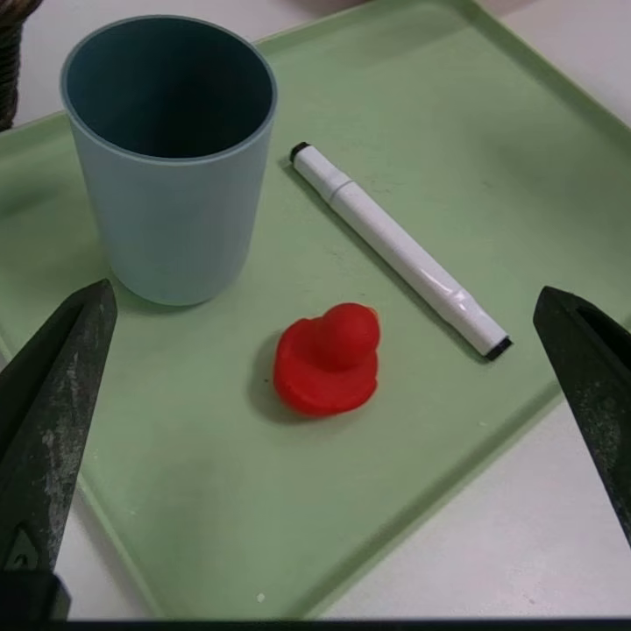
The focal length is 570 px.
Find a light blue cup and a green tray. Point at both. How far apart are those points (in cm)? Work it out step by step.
Light blue cup: pixel (169, 84), depth ≈ 22.1 cm
Green tray: pixel (255, 502), depth ≈ 22.9 cm
Gap across the image ≈ 17.0 cm
Depth gap = 22.9 - 22.1 = 0.8 cm
Straight-line distance = √(gap across the image² + depth gap²) = √(17.0² + 0.8²) = 17.0 cm
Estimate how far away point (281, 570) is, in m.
0.22
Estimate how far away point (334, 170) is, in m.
0.30
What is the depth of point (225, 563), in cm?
21.7
